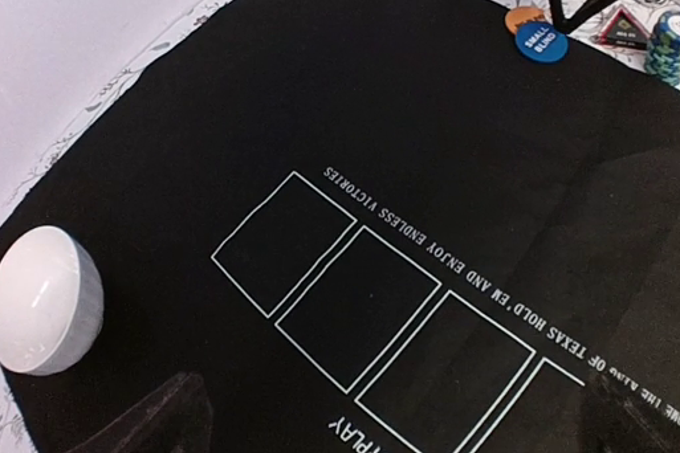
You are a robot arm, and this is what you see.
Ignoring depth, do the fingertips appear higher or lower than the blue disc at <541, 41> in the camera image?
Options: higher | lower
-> lower
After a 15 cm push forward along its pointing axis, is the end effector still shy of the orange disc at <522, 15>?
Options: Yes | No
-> Yes
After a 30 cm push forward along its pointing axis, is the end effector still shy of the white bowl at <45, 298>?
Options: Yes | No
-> No
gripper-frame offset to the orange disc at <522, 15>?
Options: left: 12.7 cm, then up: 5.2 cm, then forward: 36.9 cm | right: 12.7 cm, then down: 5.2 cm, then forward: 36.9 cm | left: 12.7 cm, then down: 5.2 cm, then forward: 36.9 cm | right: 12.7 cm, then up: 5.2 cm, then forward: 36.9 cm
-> right: 12.7 cm, then up: 5.2 cm, then forward: 36.9 cm
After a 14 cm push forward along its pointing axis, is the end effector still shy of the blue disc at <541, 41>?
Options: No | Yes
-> Yes
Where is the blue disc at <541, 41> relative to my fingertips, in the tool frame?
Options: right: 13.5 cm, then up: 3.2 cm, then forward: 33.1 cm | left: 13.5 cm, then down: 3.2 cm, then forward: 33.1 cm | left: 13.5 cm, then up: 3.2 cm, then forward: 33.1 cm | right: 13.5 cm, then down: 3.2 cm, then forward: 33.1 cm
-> right: 13.5 cm, then up: 3.2 cm, then forward: 33.1 cm
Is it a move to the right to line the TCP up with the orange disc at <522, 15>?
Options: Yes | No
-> Yes
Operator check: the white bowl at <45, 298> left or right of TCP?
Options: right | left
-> left
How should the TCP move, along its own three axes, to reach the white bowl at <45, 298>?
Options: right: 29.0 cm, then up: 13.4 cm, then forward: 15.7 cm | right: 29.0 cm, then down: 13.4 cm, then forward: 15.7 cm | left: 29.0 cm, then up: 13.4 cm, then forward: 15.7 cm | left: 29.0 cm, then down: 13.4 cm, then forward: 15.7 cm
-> left: 29.0 cm, then down: 13.4 cm, then forward: 15.7 cm
